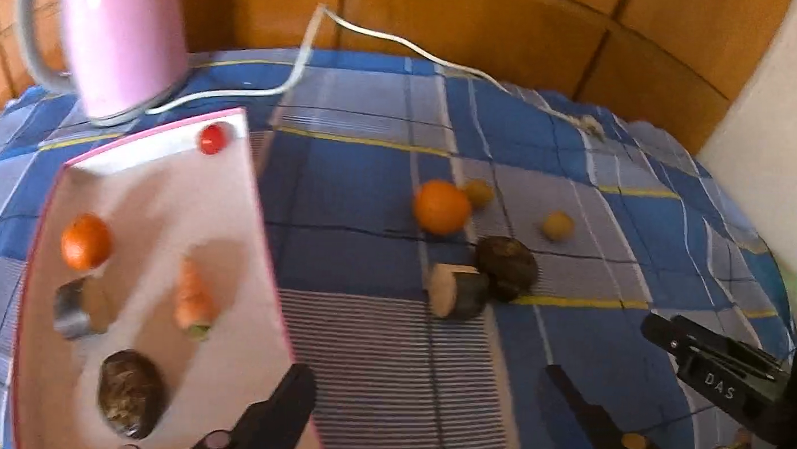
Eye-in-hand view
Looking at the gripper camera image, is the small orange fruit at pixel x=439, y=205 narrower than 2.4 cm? no
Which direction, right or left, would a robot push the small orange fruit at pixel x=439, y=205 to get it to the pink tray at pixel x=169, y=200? left
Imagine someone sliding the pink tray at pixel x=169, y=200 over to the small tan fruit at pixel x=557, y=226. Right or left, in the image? right
